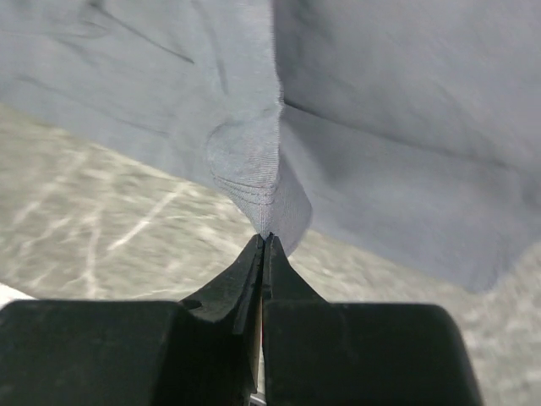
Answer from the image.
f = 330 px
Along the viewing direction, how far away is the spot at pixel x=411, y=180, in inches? 10.5 in
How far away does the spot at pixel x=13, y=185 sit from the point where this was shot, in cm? 31.1 cm
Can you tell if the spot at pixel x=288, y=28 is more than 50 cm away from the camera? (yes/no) no
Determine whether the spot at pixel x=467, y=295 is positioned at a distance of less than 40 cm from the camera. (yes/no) yes
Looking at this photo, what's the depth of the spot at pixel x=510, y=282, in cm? 30.1 cm
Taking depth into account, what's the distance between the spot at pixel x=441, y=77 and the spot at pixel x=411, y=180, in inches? 3.1 in
